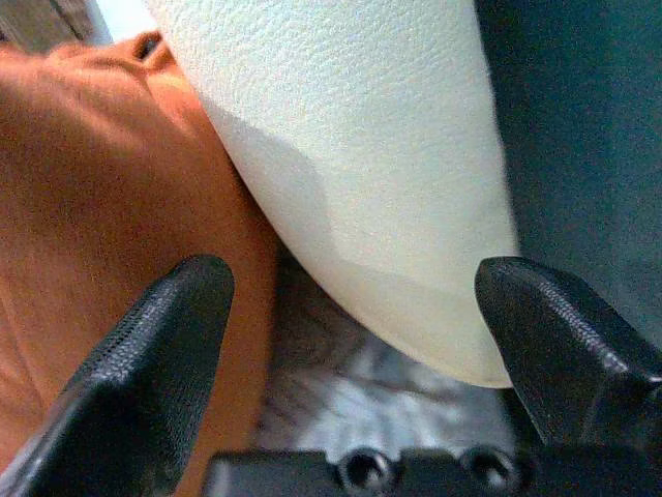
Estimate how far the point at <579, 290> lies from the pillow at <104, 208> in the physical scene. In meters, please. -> 0.103 meters.
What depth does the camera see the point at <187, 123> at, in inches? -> 5.2 inches.
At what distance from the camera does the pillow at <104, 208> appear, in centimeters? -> 9.8 centimeters.
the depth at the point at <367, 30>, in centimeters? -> 9.2 centimeters.
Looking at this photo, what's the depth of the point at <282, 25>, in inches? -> 3.7 inches.
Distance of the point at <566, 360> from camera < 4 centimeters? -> No.
